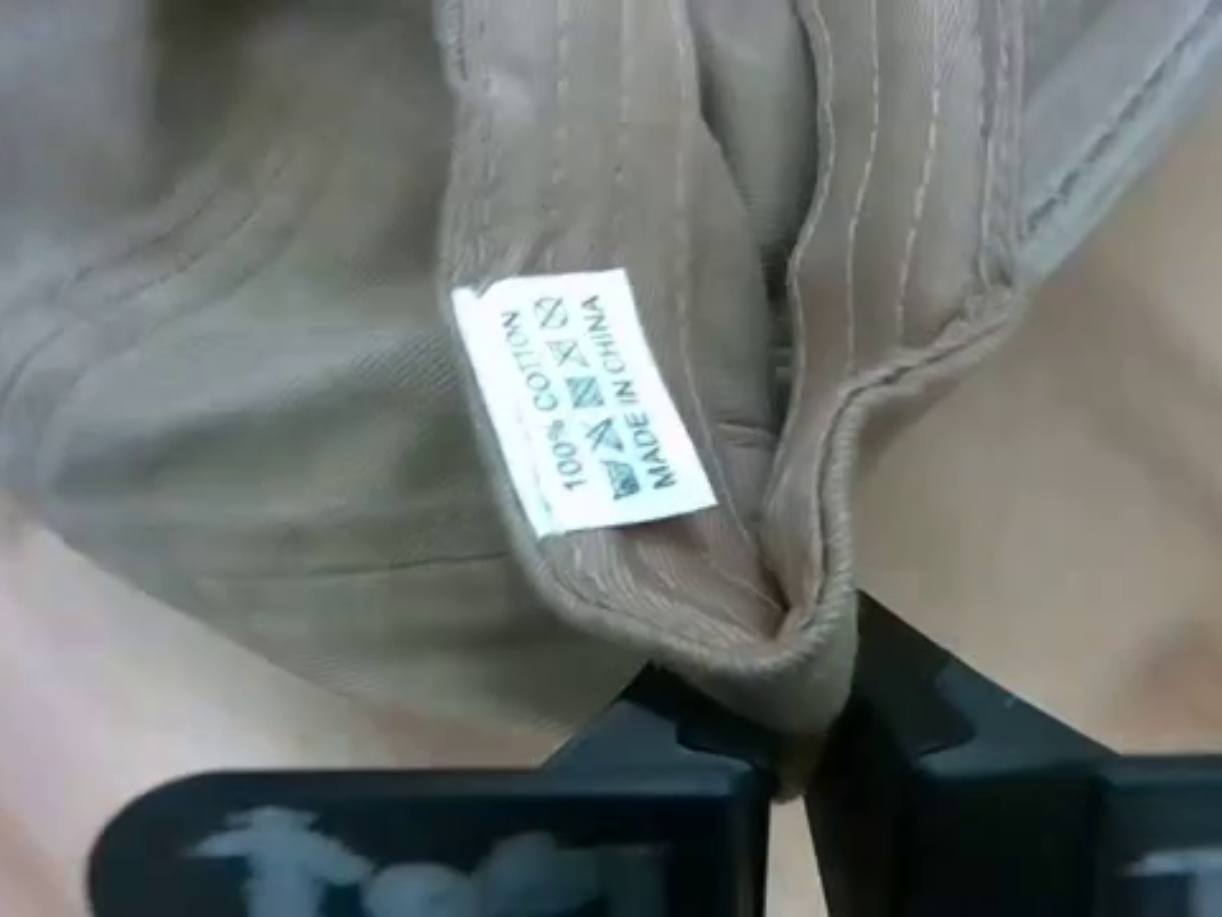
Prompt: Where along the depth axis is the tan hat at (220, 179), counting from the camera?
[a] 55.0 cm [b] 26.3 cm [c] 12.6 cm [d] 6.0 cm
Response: c

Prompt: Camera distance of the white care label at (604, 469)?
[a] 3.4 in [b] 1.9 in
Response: a

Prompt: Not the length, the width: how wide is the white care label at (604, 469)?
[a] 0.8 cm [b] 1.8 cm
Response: b

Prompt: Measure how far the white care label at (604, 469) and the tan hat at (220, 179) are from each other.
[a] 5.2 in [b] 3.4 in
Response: b

